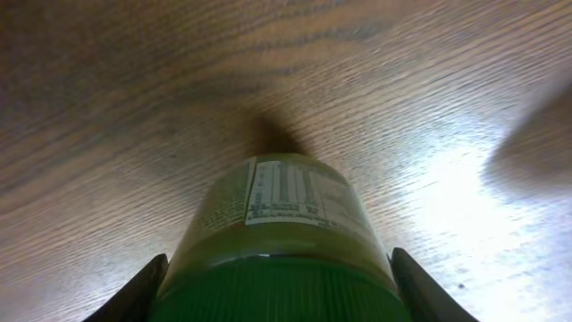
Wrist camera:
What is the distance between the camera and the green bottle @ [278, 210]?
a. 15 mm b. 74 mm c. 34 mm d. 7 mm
b.
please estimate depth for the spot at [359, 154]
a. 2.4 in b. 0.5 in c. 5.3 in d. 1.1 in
c.
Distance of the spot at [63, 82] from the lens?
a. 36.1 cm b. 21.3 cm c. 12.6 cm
c.
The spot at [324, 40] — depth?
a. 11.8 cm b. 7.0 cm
a.
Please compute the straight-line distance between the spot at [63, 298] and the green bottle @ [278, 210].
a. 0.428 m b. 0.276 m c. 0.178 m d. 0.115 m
c.
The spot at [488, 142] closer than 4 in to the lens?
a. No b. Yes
a.
